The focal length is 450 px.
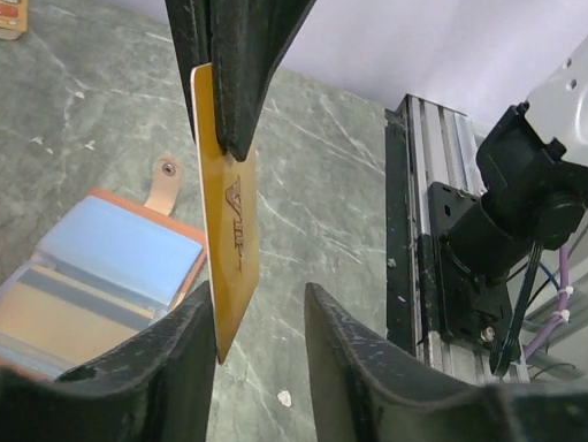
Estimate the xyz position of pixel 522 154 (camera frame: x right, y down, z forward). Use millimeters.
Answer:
(166, -48, 337)

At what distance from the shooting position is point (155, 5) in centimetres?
58.5

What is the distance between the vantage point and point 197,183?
0.394m

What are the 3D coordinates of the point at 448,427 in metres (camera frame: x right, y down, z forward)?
(0.015, 0.020, 0.043)

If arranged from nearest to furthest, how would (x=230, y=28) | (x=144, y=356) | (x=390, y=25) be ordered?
(x=144, y=356) < (x=230, y=28) < (x=390, y=25)

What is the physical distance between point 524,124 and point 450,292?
0.146 meters

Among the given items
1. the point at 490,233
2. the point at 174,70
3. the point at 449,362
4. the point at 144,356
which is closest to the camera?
the point at 144,356

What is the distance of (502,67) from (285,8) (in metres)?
0.567

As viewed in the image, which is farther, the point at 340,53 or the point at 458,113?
the point at 458,113

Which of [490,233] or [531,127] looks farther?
[490,233]

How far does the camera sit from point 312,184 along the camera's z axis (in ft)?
1.462

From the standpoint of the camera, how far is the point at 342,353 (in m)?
0.092

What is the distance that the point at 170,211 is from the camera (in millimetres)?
362

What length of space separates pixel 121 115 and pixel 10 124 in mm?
94

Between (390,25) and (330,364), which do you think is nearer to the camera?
(330,364)

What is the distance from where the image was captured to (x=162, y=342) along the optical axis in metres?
0.092

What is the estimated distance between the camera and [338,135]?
0.521 meters

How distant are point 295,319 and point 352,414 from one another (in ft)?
0.847

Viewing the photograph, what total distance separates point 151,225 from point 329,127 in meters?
0.268

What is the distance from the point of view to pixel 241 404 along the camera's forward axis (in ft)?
0.908

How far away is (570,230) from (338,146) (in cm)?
24.3

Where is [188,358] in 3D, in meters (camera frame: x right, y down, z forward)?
(-0.022, 0.029, 0.092)

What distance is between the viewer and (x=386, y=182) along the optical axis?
19.49 inches
